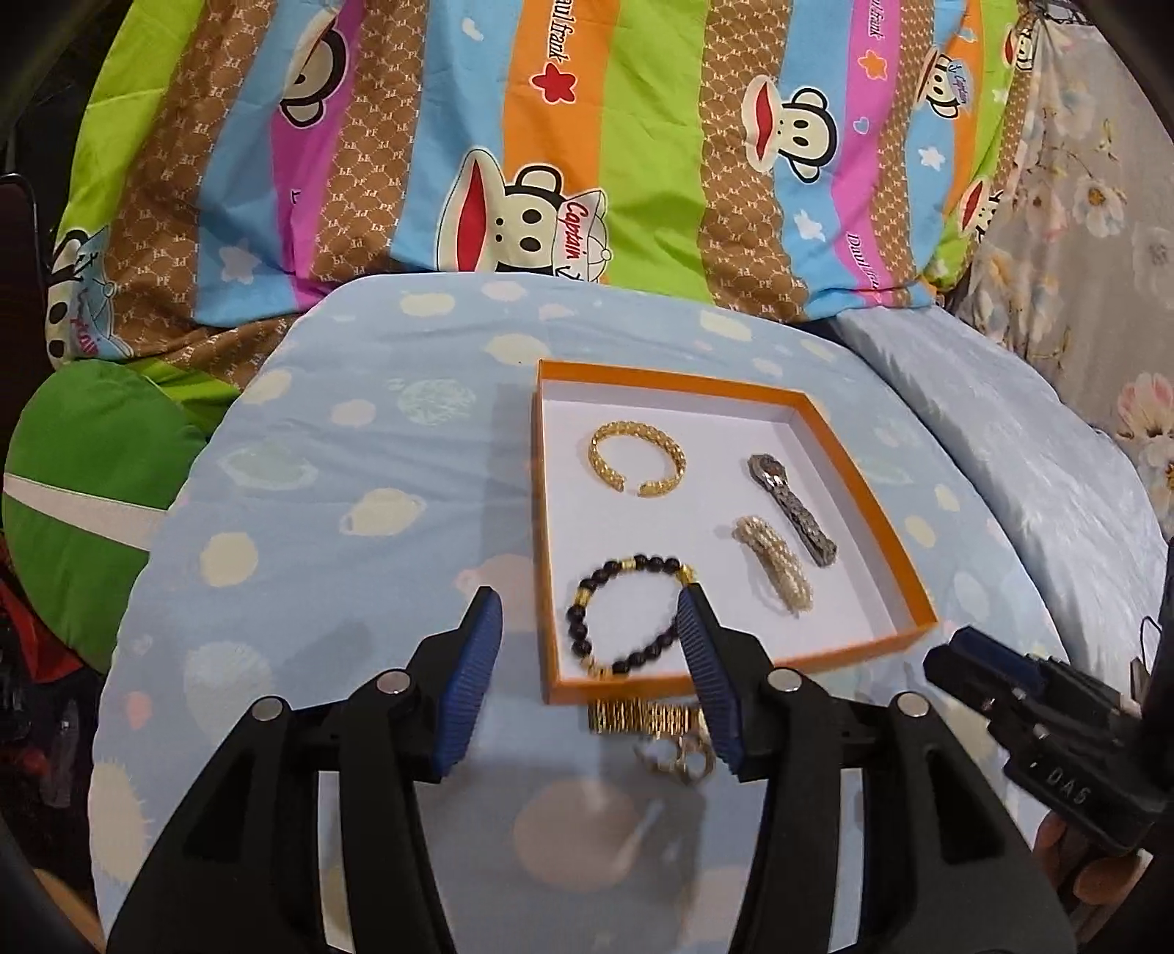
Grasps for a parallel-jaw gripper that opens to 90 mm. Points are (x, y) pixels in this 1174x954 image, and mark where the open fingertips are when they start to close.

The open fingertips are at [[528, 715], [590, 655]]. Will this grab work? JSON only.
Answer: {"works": true}

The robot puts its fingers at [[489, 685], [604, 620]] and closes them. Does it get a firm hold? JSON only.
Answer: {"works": true}

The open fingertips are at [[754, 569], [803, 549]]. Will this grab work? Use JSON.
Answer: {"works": true}

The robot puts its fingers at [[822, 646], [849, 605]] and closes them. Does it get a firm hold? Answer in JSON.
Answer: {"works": false, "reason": "misses"}

